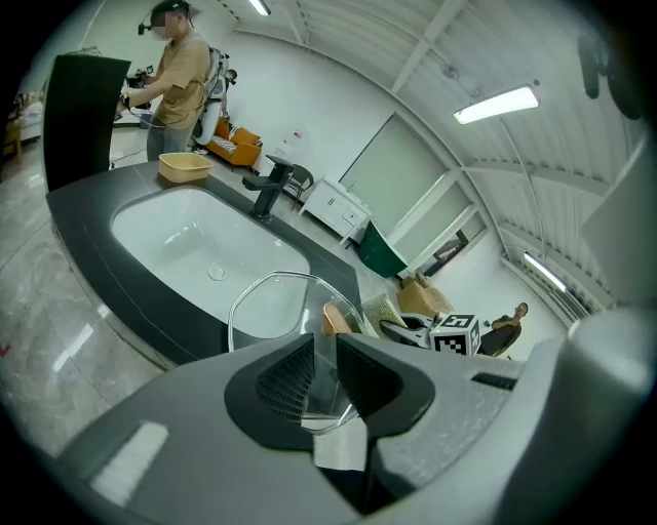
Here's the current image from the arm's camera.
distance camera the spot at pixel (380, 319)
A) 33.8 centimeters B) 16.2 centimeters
A
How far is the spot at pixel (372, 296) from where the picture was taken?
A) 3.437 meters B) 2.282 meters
B
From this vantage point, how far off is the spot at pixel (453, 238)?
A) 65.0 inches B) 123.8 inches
B
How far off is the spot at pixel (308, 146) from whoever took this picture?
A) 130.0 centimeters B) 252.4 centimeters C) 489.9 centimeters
B
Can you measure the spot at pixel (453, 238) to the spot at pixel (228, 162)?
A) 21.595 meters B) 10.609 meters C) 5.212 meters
C
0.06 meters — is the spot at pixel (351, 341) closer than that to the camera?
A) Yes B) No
B
